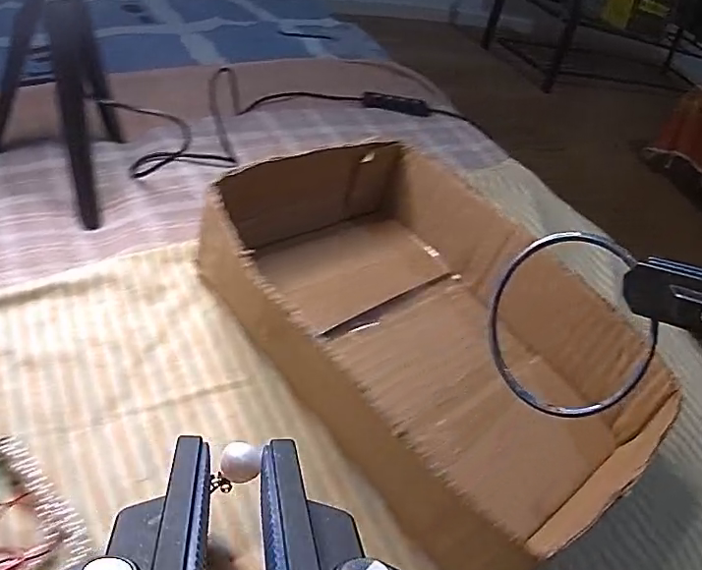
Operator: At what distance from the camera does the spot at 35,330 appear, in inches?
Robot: roughly 11.6 in
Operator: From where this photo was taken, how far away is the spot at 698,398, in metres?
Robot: roughly 0.407 m
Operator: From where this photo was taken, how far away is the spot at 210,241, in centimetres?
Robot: roughly 33.0 cm
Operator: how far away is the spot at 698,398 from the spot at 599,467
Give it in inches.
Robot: roughly 5.8 in
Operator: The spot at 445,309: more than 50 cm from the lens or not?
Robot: no
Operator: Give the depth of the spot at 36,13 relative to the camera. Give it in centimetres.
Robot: roughly 32.8 cm
